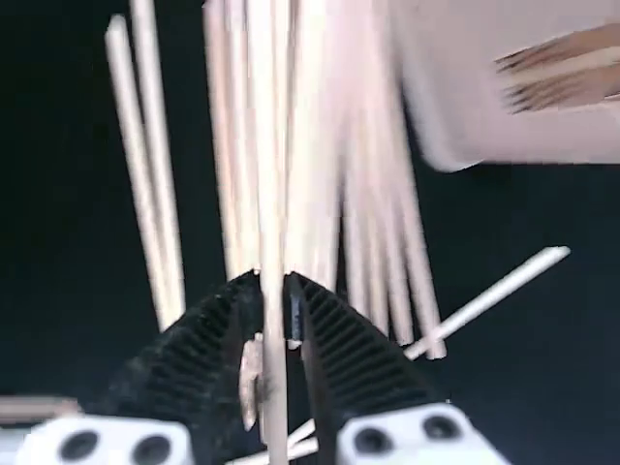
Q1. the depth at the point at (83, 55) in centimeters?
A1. It's 17.6 centimetres away.

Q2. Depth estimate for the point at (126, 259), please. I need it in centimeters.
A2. The camera is 19.2 centimetres from the point at (126, 259).

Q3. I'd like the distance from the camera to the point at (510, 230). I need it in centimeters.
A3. Close to 24.1 centimetres.

